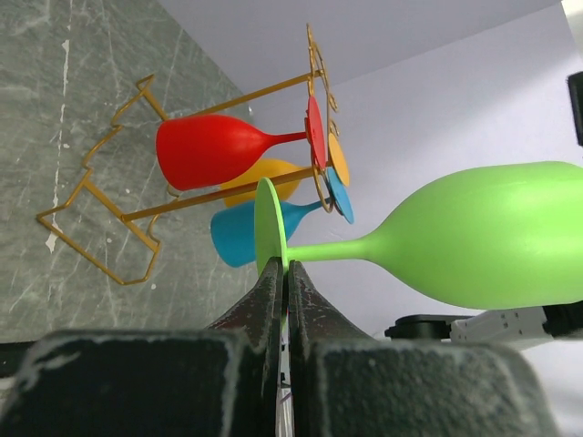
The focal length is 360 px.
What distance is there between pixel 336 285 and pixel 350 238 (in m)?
0.130

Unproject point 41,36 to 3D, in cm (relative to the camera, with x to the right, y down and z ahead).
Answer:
(-34.6, -25.5, 48.9)

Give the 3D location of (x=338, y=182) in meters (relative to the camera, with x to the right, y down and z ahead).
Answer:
(0.061, -0.049, 0.459)

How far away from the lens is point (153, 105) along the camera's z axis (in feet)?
2.221

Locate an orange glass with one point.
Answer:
[271,167]

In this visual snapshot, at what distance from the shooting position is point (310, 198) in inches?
40.27

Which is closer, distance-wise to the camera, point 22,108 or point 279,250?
point 279,250

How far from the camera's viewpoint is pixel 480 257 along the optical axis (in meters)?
0.165

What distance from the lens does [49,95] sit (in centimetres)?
47.8

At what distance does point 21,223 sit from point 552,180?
0.498 metres

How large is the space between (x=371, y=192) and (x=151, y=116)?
573mm

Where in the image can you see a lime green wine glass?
(492, 232)

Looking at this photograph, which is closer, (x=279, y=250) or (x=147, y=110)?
(x=279, y=250)

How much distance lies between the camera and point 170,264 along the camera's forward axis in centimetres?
62.7

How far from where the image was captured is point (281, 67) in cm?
101.7

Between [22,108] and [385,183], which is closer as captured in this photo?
[22,108]

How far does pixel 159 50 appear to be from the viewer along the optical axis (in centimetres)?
74.4

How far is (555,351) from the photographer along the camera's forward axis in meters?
0.775

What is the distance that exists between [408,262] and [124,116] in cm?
58.2
